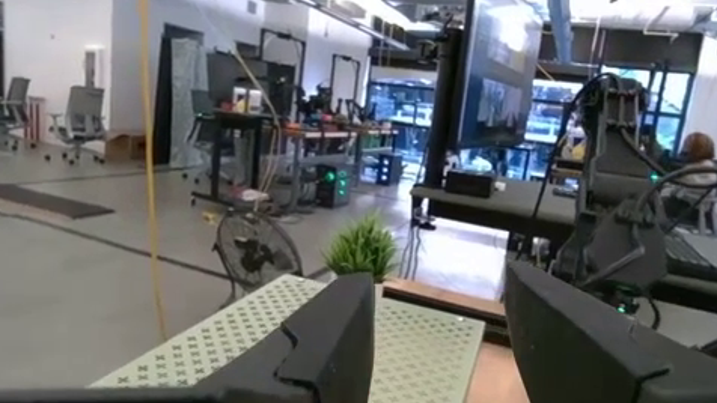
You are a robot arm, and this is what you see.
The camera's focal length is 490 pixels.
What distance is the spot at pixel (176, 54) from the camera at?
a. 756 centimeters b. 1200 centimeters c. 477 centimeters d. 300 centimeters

c

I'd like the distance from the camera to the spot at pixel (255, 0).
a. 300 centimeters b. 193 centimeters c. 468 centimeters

c

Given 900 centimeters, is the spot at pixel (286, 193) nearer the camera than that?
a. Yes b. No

a

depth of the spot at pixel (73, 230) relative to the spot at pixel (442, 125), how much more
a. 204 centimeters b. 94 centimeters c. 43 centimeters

a

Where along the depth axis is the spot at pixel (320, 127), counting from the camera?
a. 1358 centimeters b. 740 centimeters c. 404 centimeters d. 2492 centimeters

c

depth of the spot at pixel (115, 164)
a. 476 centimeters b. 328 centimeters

a

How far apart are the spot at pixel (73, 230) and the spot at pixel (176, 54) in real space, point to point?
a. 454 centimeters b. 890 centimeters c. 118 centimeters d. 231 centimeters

d

